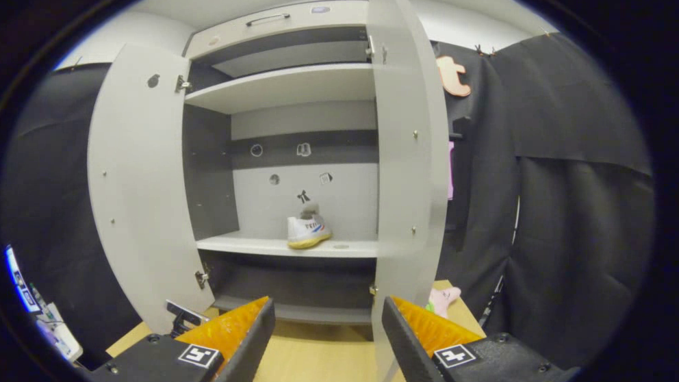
Pixel (432, 324) appears at a camera distance of 9 cm.
Of pixel (427, 345) and pixel (250, 291), the shallower in depth is pixel (427, 345).
The distance between the camera and pixel (252, 126) comes out to 70 cm.
